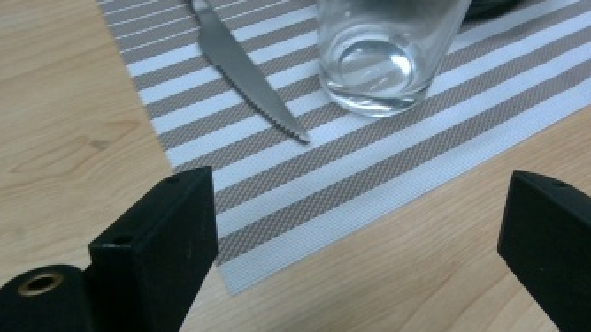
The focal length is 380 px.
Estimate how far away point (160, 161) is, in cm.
19.0
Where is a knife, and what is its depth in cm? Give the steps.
Position in the image: (225, 53)
Opposite edges: (219, 68), (243, 50)
Size in the image = √((243 - 219)² + (68 - 50)²) = 30 px
Physical size ≈ 1.8 cm
Distance = focal length · physical size / size in the image = 380 · 1.8 / 30 = 22.8 cm
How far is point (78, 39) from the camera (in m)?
0.230
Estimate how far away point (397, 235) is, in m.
0.176
